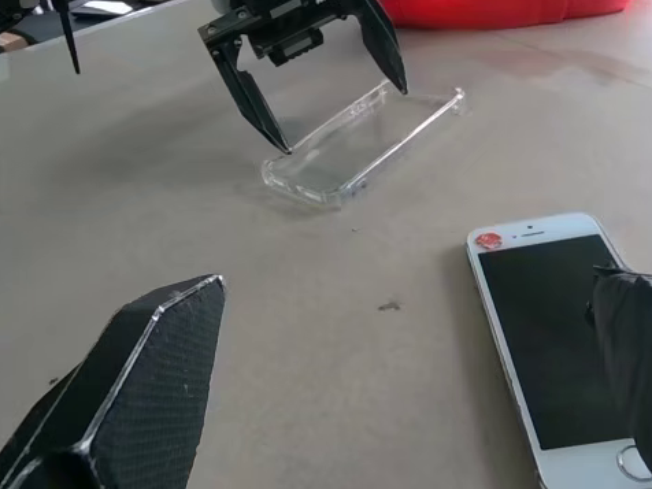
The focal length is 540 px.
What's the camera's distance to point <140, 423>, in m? Around 0.067 m.
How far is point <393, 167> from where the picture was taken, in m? Around 0.292 m.
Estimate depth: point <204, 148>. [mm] Around 350 mm.
